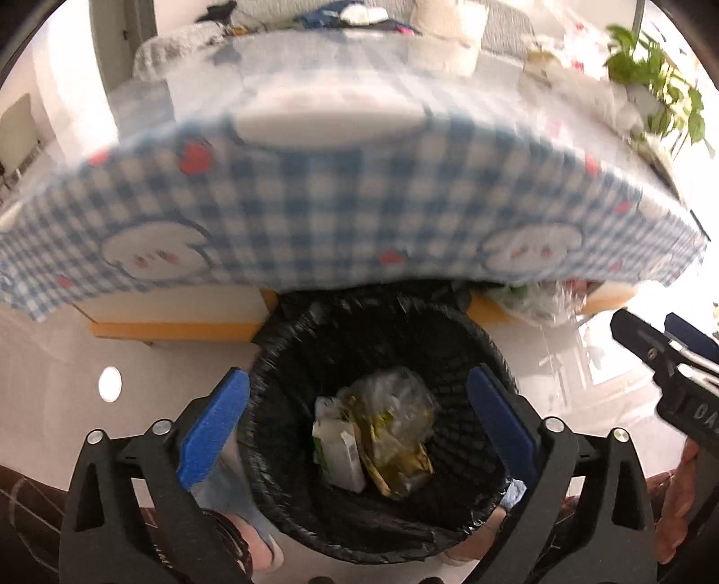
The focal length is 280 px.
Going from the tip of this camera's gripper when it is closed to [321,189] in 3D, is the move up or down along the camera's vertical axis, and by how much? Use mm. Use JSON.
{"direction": "up", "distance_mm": 96}

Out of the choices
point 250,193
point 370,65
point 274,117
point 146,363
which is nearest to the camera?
point 274,117

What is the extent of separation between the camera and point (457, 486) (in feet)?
0.816

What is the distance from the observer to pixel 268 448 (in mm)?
238

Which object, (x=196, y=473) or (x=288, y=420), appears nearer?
(x=196, y=473)

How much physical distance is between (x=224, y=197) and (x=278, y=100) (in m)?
0.067

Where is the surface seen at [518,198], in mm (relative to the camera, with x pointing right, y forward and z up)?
(115, 164, 69)

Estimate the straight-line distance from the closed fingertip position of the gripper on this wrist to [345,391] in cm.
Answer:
29.6

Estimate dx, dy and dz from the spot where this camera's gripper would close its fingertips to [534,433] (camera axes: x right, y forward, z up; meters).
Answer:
(0.054, -0.067, -0.007)

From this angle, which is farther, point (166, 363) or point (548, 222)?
point (166, 363)

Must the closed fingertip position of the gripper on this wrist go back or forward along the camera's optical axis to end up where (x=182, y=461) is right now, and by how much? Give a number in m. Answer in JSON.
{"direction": "back", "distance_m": 0.074}

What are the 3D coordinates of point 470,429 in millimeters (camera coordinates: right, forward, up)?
(143, 299, -170)

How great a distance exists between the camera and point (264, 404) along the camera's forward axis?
243 millimetres

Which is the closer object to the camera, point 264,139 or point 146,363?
point 264,139

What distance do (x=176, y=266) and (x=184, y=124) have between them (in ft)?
0.412

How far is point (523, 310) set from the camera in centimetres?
36.7

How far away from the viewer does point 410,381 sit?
346 mm

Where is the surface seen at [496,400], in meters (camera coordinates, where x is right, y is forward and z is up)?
(0.050, 0.086, -0.038)

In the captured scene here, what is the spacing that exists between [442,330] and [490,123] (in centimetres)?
22.6

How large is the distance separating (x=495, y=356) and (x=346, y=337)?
0.560 feet

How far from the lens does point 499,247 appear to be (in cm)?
21.3

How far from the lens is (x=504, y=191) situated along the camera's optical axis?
16.0cm

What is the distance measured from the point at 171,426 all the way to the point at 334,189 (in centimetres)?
14.3

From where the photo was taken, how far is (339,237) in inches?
7.49

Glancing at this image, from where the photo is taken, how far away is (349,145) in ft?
0.425

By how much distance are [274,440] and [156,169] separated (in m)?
0.271

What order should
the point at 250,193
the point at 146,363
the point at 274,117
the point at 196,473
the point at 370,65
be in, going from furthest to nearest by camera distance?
the point at 146,363 → the point at 370,65 → the point at 250,193 → the point at 274,117 → the point at 196,473
